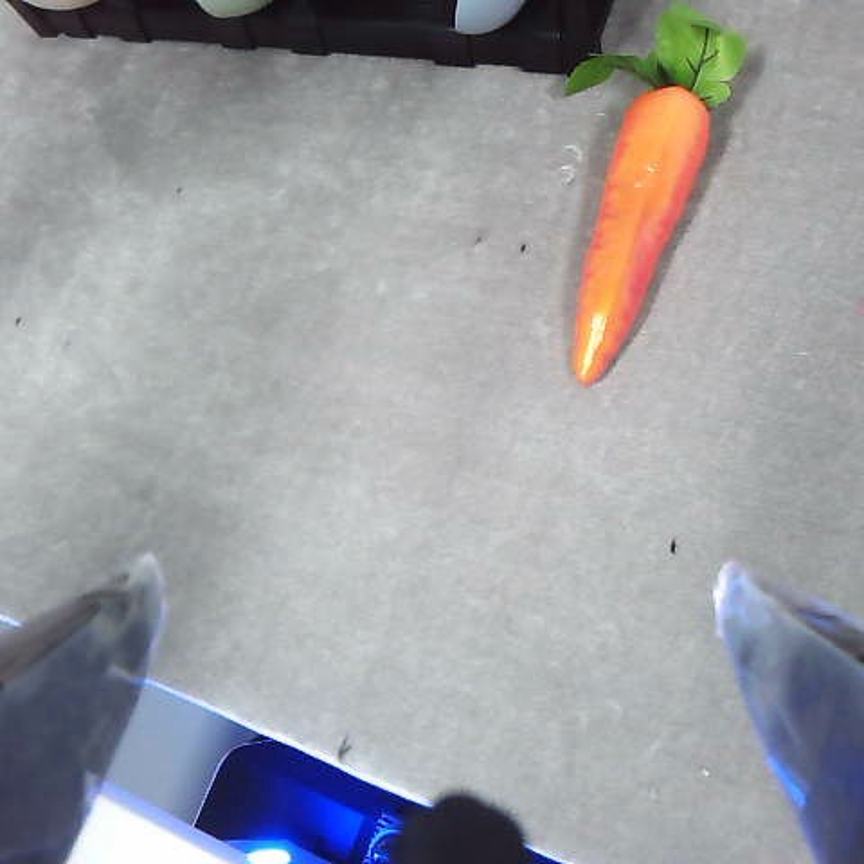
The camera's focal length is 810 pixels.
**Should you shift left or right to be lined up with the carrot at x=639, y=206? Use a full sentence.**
The lateral correction needed for the carrot at x=639, y=206 is to the right.

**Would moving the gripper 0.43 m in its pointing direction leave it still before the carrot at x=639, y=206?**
nope

